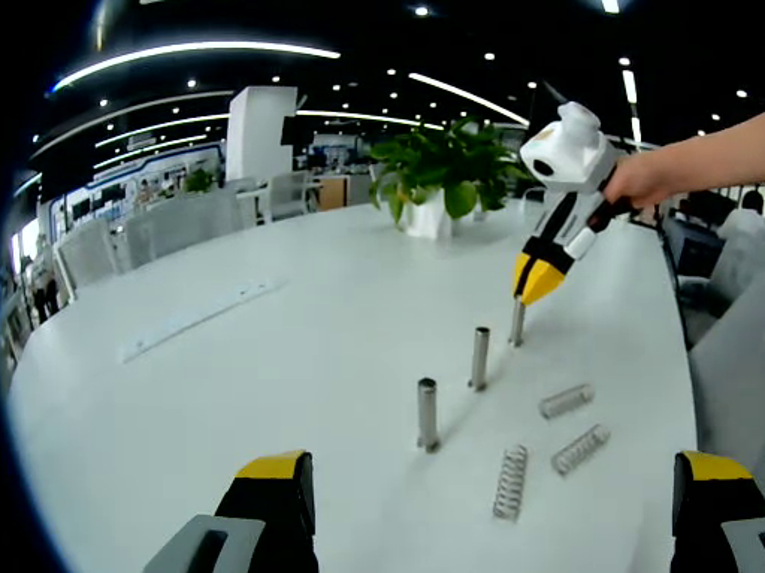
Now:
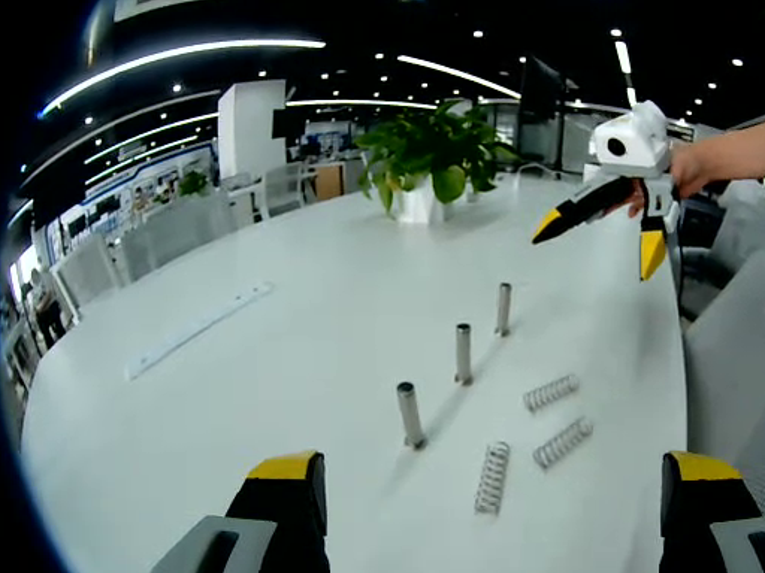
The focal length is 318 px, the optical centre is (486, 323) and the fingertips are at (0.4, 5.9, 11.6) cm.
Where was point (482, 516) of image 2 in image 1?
[499, 518]
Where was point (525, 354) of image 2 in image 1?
[538, 364]
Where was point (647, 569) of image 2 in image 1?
out of view
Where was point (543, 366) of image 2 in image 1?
[556, 376]
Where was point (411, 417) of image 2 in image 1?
[429, 416]
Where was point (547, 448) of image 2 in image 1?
[565, 454]
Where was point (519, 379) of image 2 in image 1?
[533, 388]
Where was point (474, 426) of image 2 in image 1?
[489, 430]
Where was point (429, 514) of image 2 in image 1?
[444, 516]
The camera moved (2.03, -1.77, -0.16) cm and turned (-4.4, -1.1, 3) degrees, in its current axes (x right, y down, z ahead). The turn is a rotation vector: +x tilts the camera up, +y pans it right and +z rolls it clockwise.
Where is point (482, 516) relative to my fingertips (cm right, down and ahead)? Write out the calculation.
In image 1: (499, 518)
Lens distortion: too large to triangulate
Estimated depth ≈ 17.4 cm
Right of the camera ≈ -0.3 cm
Down from the camera ≈ 12.2 cm
Offset = (right, down, depth) - fingertips = (-0.3, 12.2, 17.4) - (0.4, 5.9, 11.6) = (-0.7, 6.3, 5.8) cm
Between the fingers? no
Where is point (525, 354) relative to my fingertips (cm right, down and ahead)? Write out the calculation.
In image 1: (538, 364)
Lens distortion: too large to triangulate
Estimated depth ≈ 31.9 cm
Right of the camera = (x - centre x) × depth / focal length = (525 - 486) × 31.9 / 318 = 3.9 cm
Down from the camera = (y - centre y) × depth / focal length = (354 - 323) × 31.9 / 318 = 3.1 cm
Offset = (right, down, depth) - fingertips = (3.9, 3.1, 31.9) - (0.4, 5.9, 11.6) = (3.5, -2.8, 20.3) cm
Between the fingers? no
